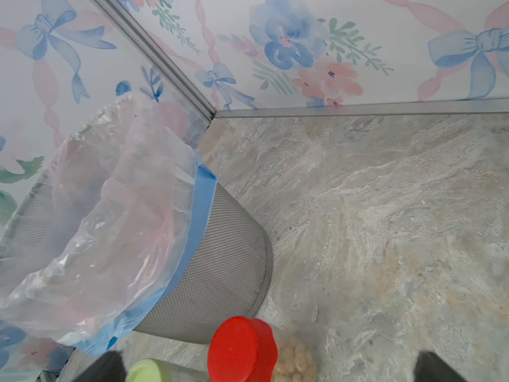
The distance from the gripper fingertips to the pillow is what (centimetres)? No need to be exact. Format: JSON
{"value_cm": null}

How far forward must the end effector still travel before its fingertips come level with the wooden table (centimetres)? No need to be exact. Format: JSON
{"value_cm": null}

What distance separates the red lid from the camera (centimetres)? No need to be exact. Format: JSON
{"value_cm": 30}

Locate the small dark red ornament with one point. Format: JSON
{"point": null}

